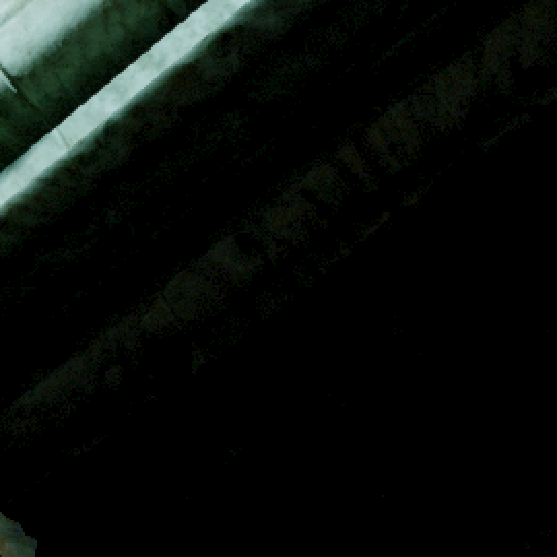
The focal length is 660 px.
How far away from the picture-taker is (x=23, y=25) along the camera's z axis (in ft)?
5.04

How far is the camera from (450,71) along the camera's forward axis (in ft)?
4.82

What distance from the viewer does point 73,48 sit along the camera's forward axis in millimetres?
1549

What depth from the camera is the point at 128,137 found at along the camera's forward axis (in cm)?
153

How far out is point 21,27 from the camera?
1.54 m
